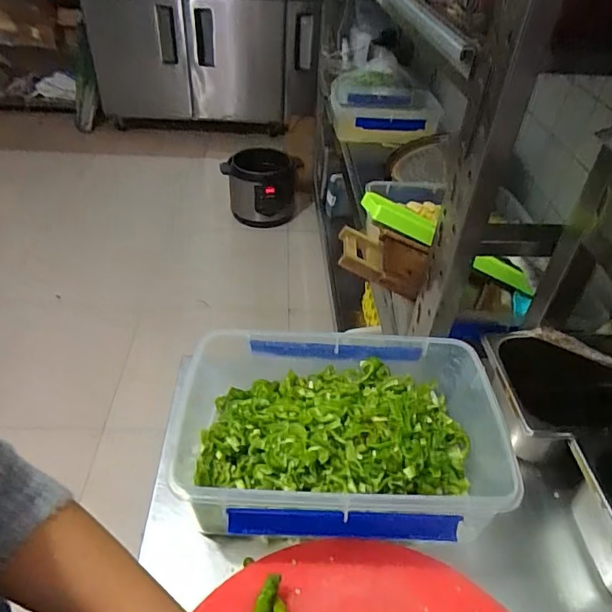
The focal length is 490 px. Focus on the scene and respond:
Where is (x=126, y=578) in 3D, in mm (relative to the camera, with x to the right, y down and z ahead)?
(-130, 197, 352)

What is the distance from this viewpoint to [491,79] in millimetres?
535

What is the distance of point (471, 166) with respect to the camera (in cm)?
57.9

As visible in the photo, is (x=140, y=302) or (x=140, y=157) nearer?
(x=140, y=302)

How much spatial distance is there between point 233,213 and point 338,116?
845 millimetres

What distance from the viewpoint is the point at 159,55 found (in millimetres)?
2379

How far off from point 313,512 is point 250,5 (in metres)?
2.355

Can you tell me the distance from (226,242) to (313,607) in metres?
1.839

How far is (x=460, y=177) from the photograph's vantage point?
0.596 m

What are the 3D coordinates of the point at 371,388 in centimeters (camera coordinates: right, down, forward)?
(8.6, 10.8, 63.7)

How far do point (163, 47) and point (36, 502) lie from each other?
246.3cm

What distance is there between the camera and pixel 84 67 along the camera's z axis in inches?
93.79

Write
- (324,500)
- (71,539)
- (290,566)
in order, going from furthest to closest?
(290,566)
(324,500)
(71,539)

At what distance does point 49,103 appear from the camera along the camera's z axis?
2482 mm

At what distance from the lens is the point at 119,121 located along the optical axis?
2535 mm

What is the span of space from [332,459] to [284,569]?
123mm

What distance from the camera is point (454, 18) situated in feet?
2.408

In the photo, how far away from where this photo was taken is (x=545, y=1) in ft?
1.524

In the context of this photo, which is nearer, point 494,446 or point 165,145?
point 494,446

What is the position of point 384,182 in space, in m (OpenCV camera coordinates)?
(0.183, -0.287, 1.127)

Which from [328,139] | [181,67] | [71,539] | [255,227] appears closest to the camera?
[71,539]

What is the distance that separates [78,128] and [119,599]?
2661mm

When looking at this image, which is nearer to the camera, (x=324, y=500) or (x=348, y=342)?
(x=324, y=500)
